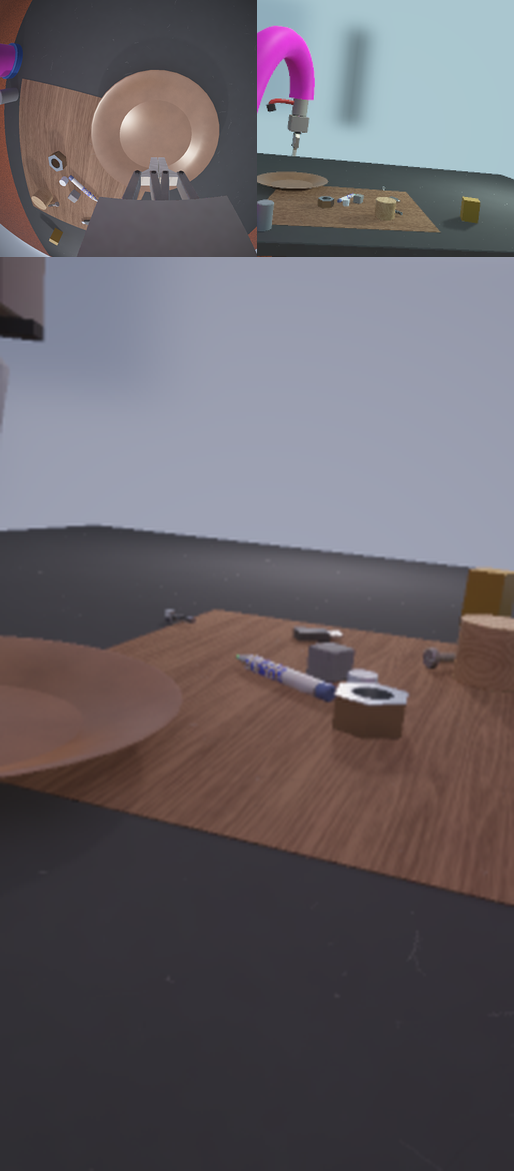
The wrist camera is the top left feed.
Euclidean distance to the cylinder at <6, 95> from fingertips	34 centimeters
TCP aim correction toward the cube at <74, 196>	19 centimeters left, 15 centimeters down
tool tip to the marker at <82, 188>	23 centimeters
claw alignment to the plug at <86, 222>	20 centimeters left, 28 centimeters down
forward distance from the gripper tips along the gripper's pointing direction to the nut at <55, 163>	9 centimeters
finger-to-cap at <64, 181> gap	25 centimeters
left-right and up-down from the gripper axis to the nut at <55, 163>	23 centimeters left, 7 centimeters down
